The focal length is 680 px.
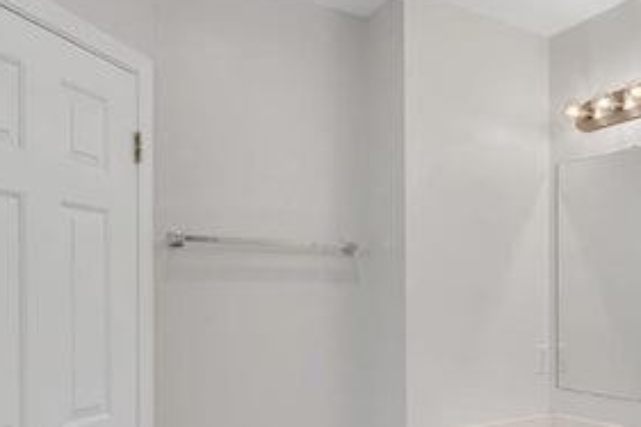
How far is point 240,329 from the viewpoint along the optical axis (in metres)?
2.43

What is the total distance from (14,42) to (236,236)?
33.6 inches

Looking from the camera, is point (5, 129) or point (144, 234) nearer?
point (5, 129)

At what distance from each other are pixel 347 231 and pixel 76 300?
39.5 inches

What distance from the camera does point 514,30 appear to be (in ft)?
8.93

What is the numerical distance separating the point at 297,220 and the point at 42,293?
0.93 meters

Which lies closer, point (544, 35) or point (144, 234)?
point (144, 234)

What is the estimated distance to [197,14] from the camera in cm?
252

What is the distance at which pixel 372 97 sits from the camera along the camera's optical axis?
2.70 m

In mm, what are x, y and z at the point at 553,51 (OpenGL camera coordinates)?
(966, 670, -2774)

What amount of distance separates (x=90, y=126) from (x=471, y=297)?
1.34 m

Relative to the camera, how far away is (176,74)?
8.04ft

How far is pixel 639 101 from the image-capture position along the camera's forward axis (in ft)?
7.57

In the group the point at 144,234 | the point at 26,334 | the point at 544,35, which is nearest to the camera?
the point at 26,334

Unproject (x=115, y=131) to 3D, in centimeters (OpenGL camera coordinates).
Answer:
(-56, 22, -218)

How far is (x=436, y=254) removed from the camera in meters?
2.44

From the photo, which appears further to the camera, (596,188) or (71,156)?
(596,188)

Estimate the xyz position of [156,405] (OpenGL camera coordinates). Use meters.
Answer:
(-0.50, -0.62, -2.27)

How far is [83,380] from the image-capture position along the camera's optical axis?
1996 mm

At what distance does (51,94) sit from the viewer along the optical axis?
6.51 feet

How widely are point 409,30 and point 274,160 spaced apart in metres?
0.67

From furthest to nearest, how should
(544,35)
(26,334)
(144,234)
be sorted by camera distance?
(544,35), (144,234), (26,334)

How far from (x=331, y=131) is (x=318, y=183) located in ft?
0.69
